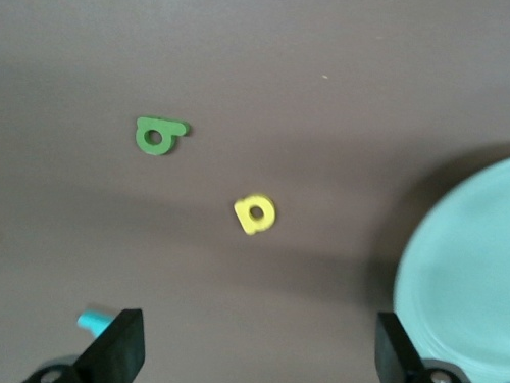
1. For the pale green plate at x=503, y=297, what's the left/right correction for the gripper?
0.166 m right
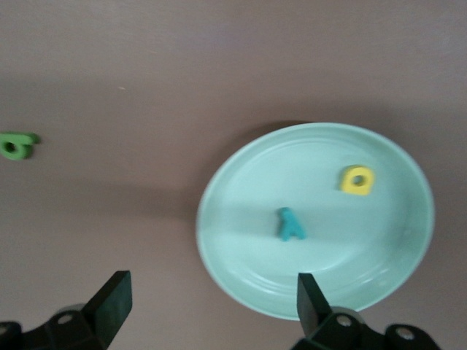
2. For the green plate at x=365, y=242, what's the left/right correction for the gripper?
0.136 m right
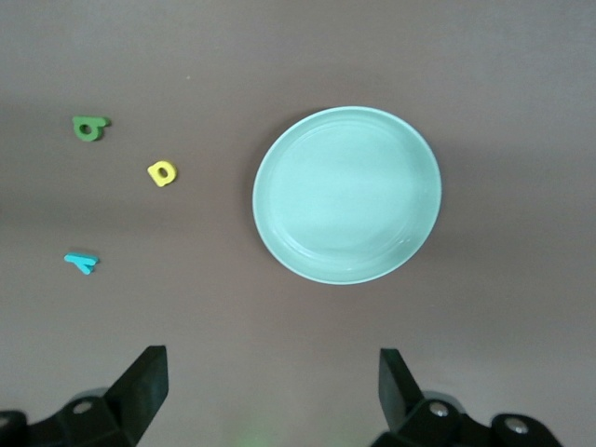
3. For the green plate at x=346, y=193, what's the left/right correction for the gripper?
0.064 m right
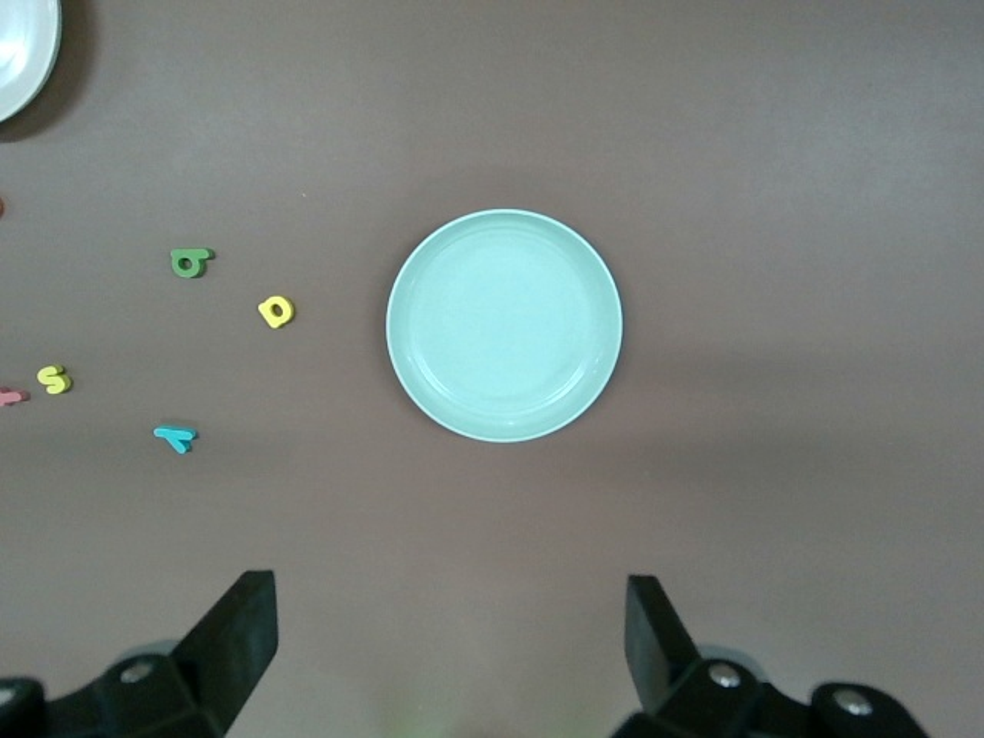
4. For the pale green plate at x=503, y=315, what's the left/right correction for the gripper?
0.021 m right
